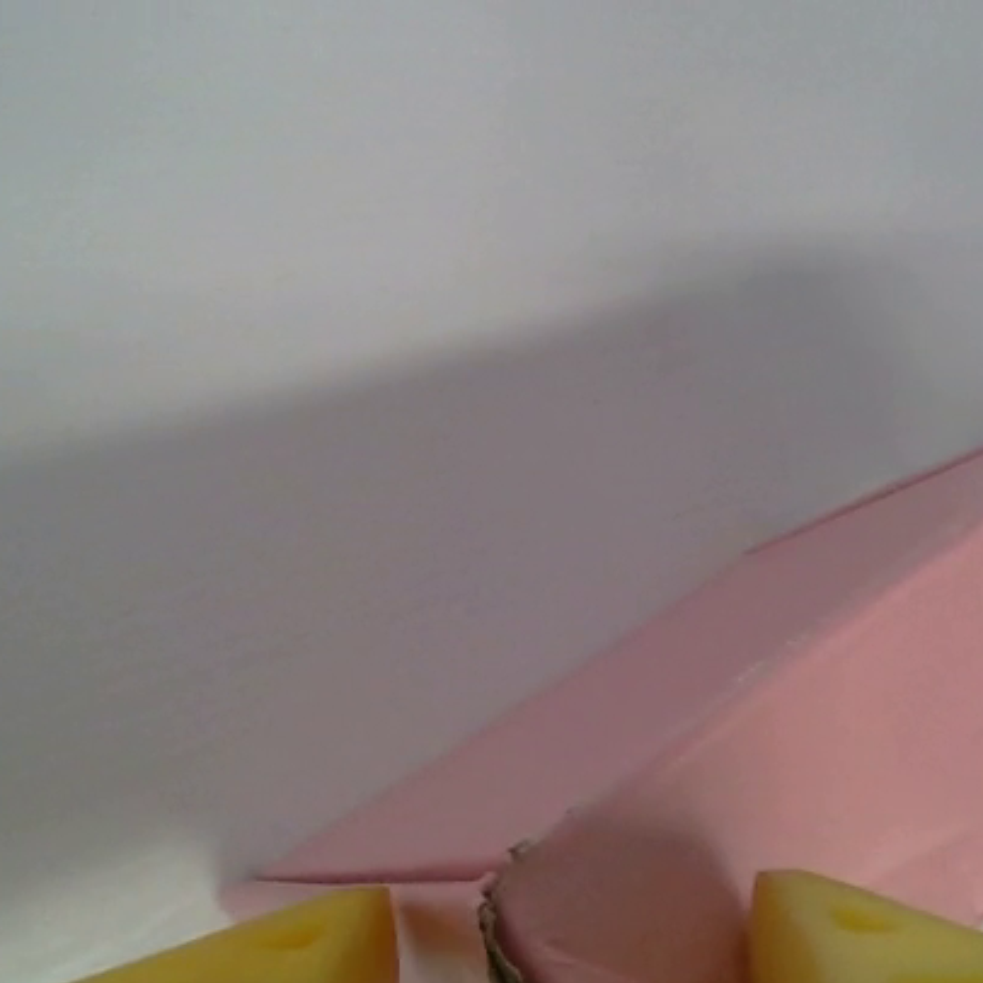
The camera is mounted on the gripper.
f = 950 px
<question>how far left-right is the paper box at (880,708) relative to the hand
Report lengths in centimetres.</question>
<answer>right: 3.8 centimetres</answer>
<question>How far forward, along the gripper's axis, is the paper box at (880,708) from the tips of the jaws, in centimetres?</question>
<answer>2.7 centimetres</answer>
